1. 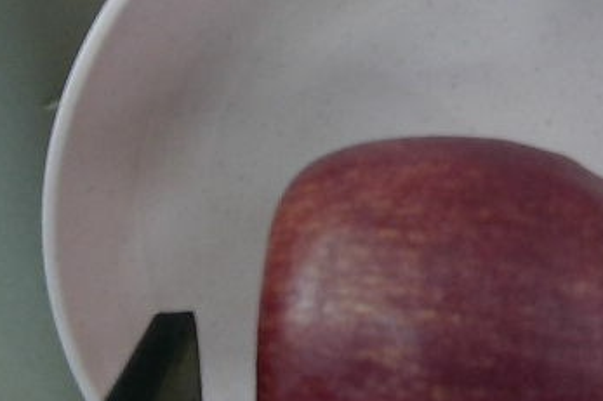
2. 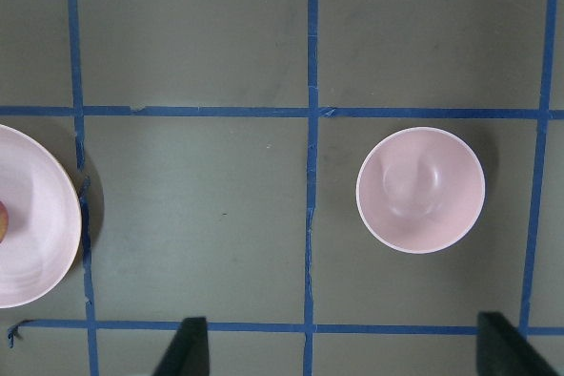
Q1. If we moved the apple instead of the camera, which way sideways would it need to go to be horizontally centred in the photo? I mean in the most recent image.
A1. Right.

